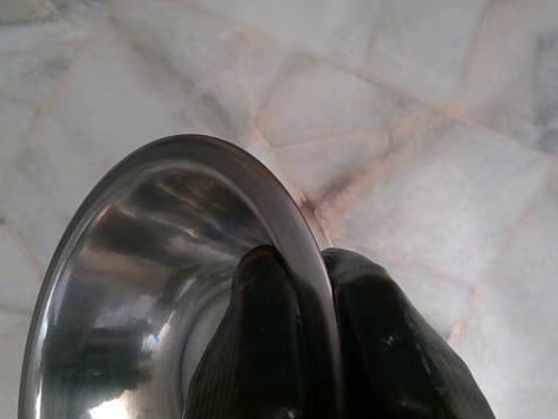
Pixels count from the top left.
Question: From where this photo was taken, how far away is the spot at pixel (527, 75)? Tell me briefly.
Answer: The distance from the camera to the spot at pixel (527, 75) is 77.0 centimetres.

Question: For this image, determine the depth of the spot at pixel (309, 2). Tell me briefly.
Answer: The estimated depth of the spot at pixel (309, 2) from the camera is 79.6 centimetres.

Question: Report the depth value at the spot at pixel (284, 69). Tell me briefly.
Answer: The spot at pixel (284, 69) appears at a camera distance of 76.5 centimetres.

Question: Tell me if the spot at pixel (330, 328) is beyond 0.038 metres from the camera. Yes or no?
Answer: yes

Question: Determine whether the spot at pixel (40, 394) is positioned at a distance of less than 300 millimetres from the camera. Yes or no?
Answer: yes

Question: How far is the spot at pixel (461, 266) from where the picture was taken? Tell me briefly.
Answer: From the lens, the spot at pixel (461, 266) is about 69.7 centimetres away.

